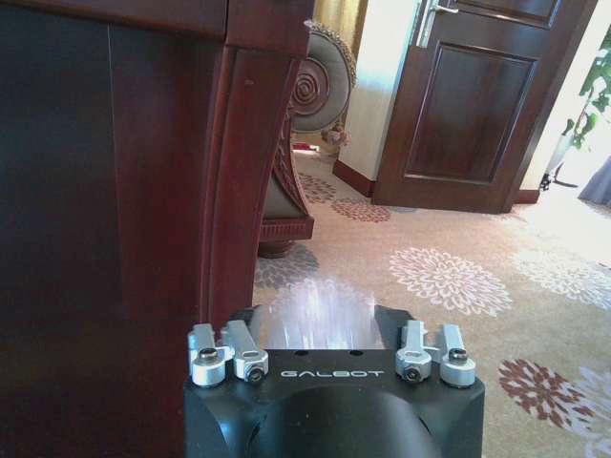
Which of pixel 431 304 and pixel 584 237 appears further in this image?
pixel 584 237

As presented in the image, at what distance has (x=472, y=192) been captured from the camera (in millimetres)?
2031

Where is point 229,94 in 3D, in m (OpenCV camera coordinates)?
(-0.062, -0.118, 0.321)

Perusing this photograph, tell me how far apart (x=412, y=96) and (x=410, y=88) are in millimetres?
40

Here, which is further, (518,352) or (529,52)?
(529,52)

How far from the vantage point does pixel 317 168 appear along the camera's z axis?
230.6cm

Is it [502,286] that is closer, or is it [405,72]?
[502,286]

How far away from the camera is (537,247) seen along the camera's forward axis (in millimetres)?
1757

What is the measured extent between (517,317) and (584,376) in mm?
241

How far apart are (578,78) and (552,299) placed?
1489 millimetres

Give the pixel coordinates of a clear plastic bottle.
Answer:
(321,303)

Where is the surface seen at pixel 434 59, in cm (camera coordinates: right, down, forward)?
(60.0, -77.6, 167.2)

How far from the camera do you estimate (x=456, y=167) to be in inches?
76.50

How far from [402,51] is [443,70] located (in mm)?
208

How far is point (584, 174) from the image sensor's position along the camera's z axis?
285.8cm

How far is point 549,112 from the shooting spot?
1.927m

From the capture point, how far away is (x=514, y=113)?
1.874 meters

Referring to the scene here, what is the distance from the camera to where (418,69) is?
1686 millimetres
